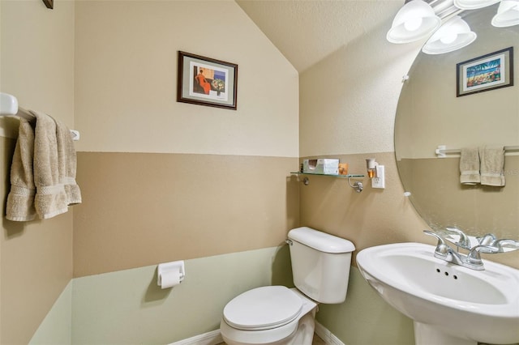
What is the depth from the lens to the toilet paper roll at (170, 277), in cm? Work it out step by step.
Edge pixels: (159, 278), (182, 278)
Real size across the view ≈ 14.1 cm
Size in pixels = 182 - 159 = 23 px
Focal length ≈ 220 px
Depth = focal length × real size / size in pixels = 220 × 14.1 / 23 = 134.9 cm
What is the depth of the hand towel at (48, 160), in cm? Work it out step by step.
Edge pixels: (41, 112), (51, 218)
Real size across the view ≈ 34.9 cm
Size in pixels = √((51 - 41)² + (218 - 112)²) = 106 px
Depth = focal length × real size / size in pixels = 220 × 34.9 / 106 = 72.4 cm
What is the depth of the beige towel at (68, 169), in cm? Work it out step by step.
Edge pixels: (58, 121), (67, 206)
Real size across the view ≈ 35.7 cm
Size in pixels = √((67 - 58)² + (206 - 121)²) = 85 px
Depth = focal length × real size / size in pixels = 220 × 35.7 / 85 = 92.4 cm
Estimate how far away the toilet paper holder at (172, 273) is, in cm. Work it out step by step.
Edge pixels: (170, 261), (170, 287)
Real size across the view ≈ 17.0 cm
Size in pixels = 287 - 261 = 26 px
Depth = focal length × real size / size in pixels = 220 × 17.0 / 26 = 143.8 cm
